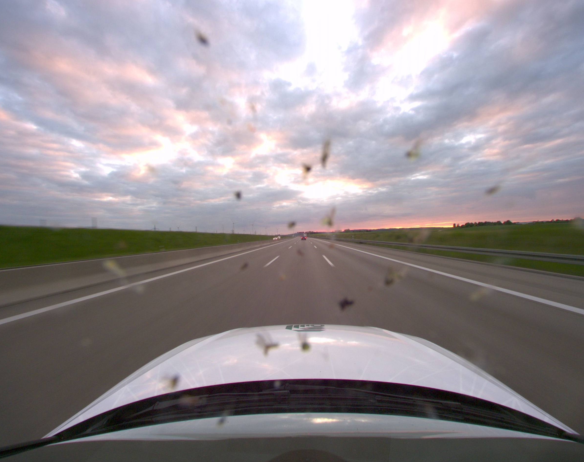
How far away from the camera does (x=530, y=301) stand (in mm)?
4924

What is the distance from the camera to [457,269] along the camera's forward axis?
9410 mm

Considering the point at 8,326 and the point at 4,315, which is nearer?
the point at 8,326

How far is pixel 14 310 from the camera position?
5.35 m

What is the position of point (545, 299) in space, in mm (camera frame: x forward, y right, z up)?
(5015, 5630, -1498)

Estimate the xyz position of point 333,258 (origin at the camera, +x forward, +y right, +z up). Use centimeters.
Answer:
(1561, 280, -178)

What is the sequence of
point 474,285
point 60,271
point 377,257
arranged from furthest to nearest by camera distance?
point 377,257, point 60,271, point 474,285

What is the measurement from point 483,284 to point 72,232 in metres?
45.6

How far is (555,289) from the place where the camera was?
19.1ft

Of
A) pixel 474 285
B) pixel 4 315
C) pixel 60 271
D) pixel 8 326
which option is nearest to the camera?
pixel 8 326

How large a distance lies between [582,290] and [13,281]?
1403 centimetres

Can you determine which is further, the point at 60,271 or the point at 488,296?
the point at 60,271

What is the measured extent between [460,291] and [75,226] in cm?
4786

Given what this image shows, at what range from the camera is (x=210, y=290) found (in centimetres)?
696

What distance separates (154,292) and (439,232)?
73.8 feet

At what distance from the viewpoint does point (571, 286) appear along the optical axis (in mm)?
6052

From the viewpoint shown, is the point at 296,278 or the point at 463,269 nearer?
the point at 296,278

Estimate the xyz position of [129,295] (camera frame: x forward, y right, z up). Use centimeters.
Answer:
(658, -434, -172)

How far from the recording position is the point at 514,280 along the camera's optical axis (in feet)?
23.3

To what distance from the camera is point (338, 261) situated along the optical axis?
44.3 feet

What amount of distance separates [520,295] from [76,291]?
11680 mm

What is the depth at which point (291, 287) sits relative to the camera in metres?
6.93

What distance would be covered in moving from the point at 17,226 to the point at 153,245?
18.7 metres
